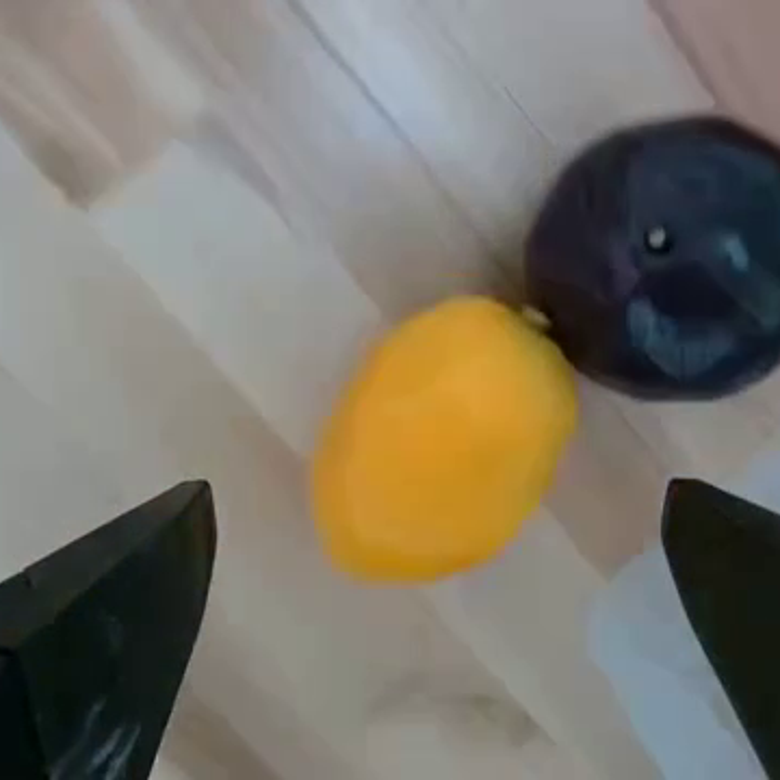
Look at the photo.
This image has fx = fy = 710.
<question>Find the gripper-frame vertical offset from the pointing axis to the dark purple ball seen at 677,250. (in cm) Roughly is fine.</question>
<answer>3 cm up</answer>
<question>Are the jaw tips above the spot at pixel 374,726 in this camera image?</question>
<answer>yes</answer>
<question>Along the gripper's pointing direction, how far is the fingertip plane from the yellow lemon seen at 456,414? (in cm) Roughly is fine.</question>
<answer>5 cm</answer>
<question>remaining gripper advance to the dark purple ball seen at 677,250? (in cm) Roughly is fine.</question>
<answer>5 cm</answer>
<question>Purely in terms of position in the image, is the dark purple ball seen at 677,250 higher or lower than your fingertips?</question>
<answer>higher</answer>
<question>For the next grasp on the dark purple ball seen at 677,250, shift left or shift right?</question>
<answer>right</answer>
